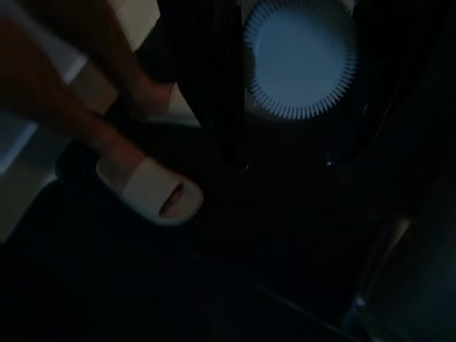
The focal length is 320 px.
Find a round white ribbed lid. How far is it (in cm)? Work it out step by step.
Pixel: (300, 59)
Endpoints: (245, 60), (357, 60)
Apparent size = 357 - 245 = 112 px
Actual size ≈ 2.6 cm
Distance = focal length * actual size / apparent size = 320 * 2.6 / 112 = 7.4 cm
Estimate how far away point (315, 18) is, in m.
0.070
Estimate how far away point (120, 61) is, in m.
0.524
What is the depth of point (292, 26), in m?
0.071
